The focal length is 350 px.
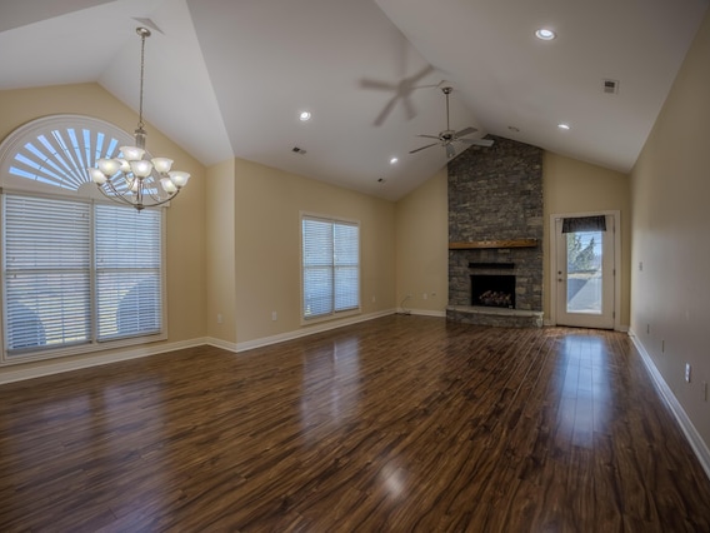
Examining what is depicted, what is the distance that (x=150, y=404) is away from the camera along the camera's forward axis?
3.11 metres

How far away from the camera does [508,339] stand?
580 centimetres

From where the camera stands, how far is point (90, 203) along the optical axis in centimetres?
422

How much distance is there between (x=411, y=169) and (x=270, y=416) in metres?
6.08

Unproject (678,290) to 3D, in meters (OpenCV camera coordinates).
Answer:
(2.68, 0.20, 3.02)

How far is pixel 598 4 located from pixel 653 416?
3144 millimetres

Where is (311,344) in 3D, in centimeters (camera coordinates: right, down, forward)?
(-70, 124, 544)

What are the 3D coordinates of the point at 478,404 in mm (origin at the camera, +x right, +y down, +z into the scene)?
(1099, 1245, 3173)

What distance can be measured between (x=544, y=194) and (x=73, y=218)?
25.8ft

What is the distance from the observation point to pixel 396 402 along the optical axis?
321 centimetres

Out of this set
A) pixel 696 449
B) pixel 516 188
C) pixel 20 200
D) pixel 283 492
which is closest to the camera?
pixel 283 492

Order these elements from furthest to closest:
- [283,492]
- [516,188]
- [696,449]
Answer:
[516,188] > [696,449] > [283,492]

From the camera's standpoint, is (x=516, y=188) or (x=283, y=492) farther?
(x=516, y=188)

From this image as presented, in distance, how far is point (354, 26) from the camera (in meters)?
3.63

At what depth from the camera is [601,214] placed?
653 cm

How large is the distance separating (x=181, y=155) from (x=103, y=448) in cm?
422

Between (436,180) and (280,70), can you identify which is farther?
(436,180)

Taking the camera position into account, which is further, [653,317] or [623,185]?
[623,185]

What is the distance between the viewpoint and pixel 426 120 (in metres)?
5.92

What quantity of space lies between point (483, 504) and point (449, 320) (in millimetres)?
5830

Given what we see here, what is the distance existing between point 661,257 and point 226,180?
17.7ft

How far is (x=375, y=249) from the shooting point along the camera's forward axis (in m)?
8.14

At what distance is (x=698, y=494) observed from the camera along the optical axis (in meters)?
1.98
